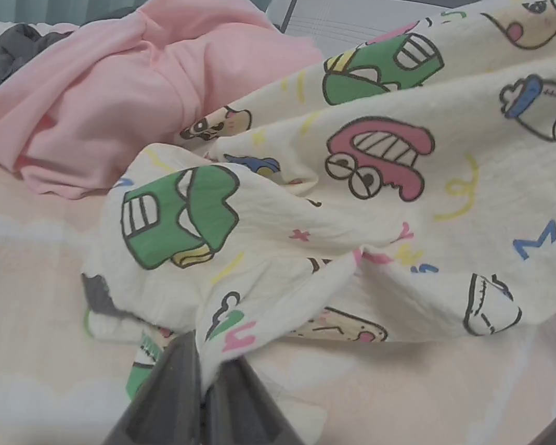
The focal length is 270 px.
From the camera, how far is pixel (75, 364)? -> Pixel (75, 364) sits about 0.066 m away.
what is distance of pixel (329, 348) to the camera -> Close to 0.127 m.
Does the camera see pixel (232, 81) from a shorter distance than pixel (70, 418)? Write 1 for yes and 0 for no. -> 0
Looking at this photo, what's the depth of pixel (27, 96)? -> Approximately 0.088 m.
How far is pixel (27, 96) away from pixel (70, 418)? -> Just about 0.146 m.
Find the real distance, not the image one, between pixel (329, 348) and pixel (232, 81). -> Looks like 0.152 m.
Can you estimate how far pixel (13, 133) is from pixel (310, 402)? -> Around 0.190 m, point to point.
Say whether pixel (13, 133) is located less than 0.04 m from the camera that shot this. Write 1 for yes and 0 for no. -> 0
